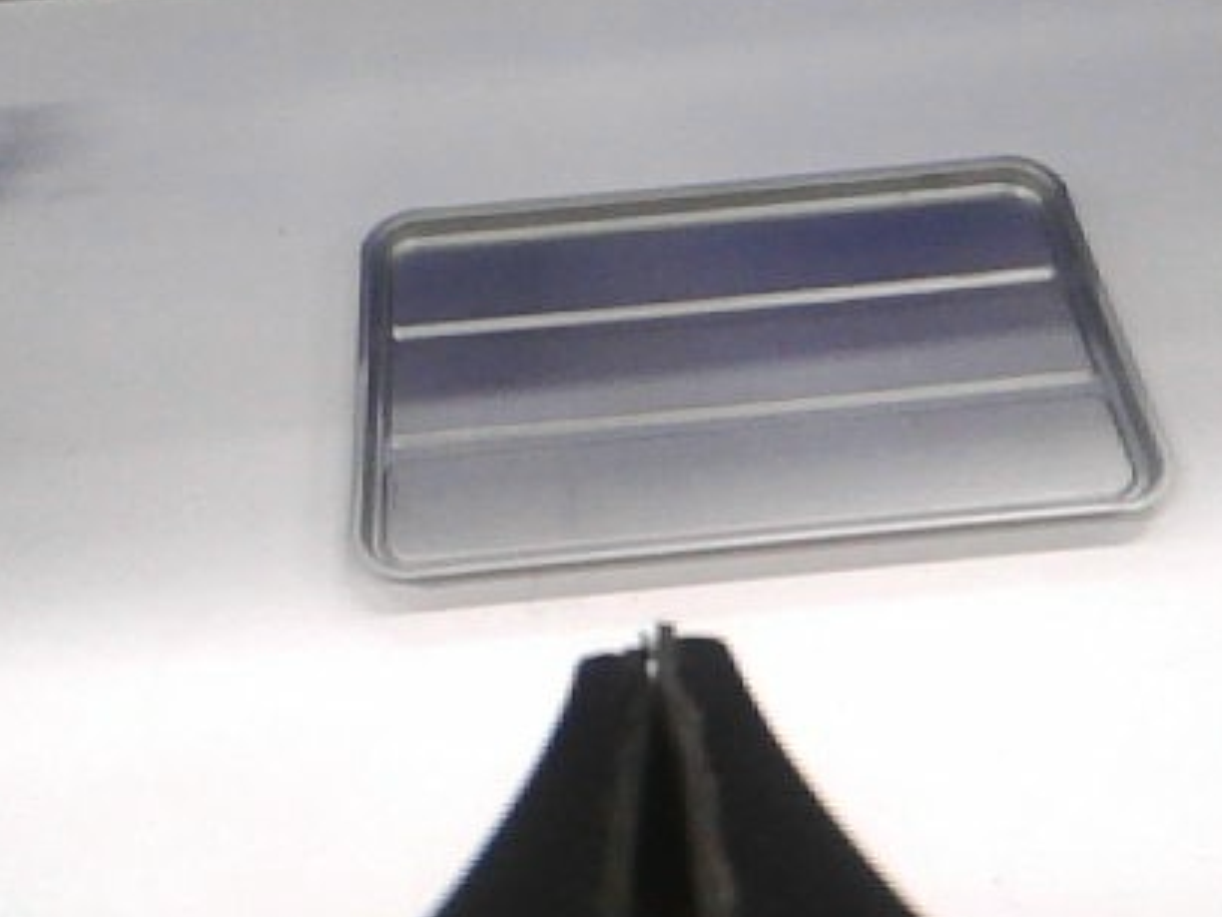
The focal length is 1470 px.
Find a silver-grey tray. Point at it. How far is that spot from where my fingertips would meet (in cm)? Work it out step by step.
Where the fingertips would meet: pixel (667, 760), depth ≈ 11.7 cm
Silver-grey tray: pixel (774, 361), depth ≈ 46.0 cm
Forward = object depth − fingertip depth = 46.0 − 11.7 = 34.3 cm
Right of the fingertips ≈ 4.2 cm
Down from the fingertips ≈ -3.0 cm
Distance = √(forward² + right² + down²) = √(34.3² + 4.2² + (-3.0)²) = 34.7 cm
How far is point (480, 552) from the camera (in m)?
0.42
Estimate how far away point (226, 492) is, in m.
0.44
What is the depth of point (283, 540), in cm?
42.8
